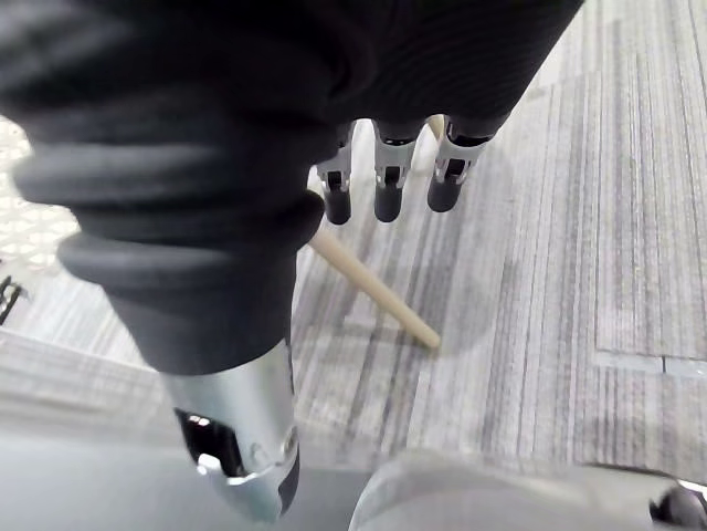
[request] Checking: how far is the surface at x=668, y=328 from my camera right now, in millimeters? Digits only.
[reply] 362
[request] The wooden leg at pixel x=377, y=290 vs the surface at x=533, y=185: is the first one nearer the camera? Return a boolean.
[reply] true
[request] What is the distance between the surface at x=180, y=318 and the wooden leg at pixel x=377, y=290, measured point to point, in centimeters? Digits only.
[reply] 36.3
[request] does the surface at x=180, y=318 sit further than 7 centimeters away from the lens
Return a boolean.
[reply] false
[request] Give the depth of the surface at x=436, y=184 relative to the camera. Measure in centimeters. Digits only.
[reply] 16.5
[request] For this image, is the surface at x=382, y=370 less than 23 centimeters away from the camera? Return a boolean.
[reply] false
